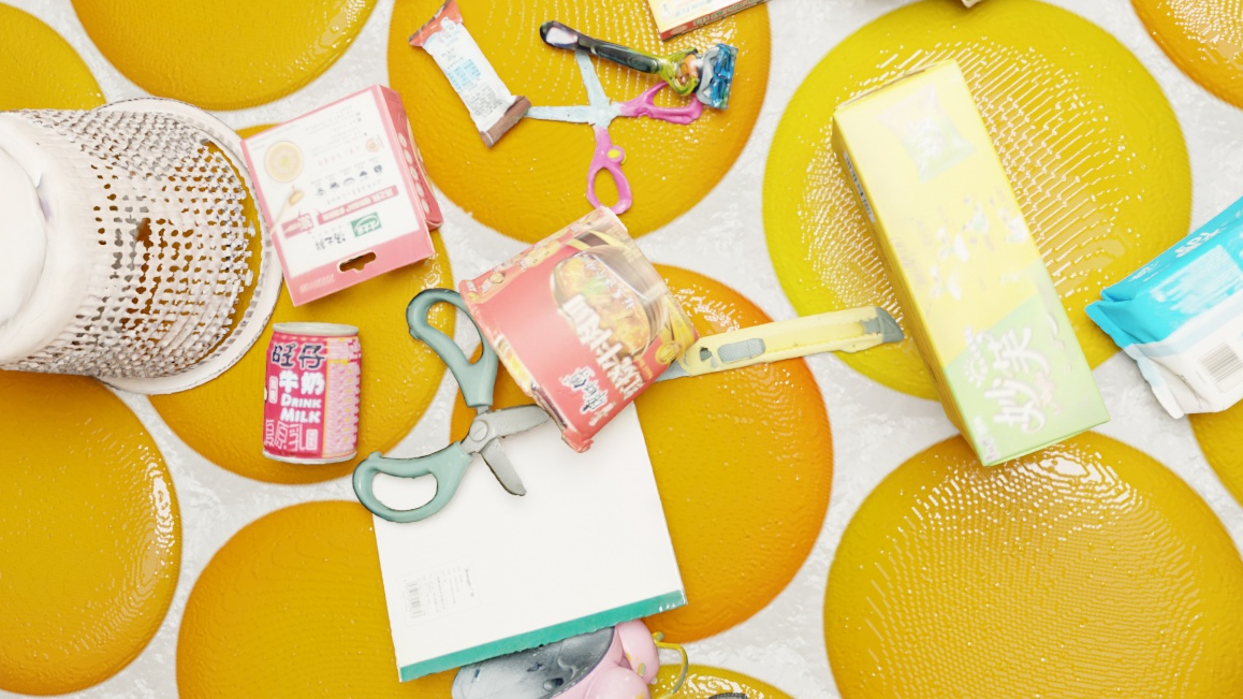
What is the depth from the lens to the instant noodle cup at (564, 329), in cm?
64.1
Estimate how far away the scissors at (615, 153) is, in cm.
68.4
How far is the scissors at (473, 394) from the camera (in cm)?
69.2
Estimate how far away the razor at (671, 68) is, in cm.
66.1
